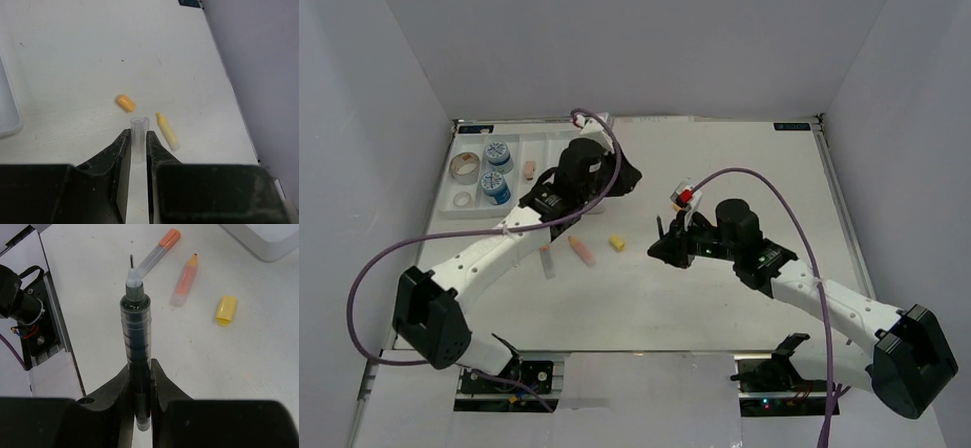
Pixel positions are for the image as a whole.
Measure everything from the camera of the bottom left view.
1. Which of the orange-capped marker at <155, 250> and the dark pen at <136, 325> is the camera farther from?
The orange-capped marker
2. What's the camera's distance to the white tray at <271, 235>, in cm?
33.5 cm
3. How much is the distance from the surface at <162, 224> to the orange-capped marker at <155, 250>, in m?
0.077 m
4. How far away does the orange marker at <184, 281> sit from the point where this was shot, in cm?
35.1 cm
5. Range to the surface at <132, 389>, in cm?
10.6 cm
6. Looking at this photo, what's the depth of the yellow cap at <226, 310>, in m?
0.305 m
